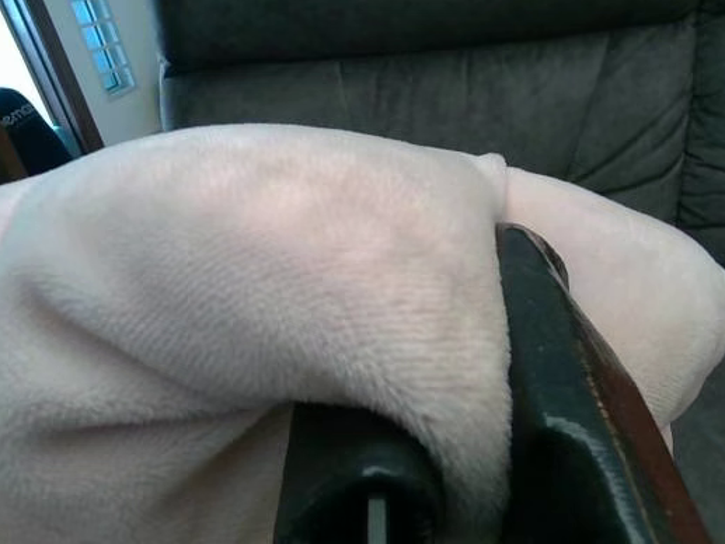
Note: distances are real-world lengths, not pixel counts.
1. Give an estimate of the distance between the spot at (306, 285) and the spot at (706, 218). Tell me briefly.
Straight line: 29.8 inches.
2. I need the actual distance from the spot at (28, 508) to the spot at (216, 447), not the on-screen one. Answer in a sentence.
It's about 1.1 inches.
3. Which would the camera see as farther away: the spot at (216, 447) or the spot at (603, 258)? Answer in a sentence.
The spot at (603, 258) lies farther out.
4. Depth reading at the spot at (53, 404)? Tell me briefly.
About 2.5 inches.
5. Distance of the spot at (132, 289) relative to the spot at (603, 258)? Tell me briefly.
Somewhere around 2.9 inches.
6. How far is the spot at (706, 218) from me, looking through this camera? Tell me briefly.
26.8 inches from the camera.
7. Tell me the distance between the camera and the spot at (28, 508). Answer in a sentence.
That's 2.8 inches.
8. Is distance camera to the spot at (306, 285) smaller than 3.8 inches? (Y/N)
Y
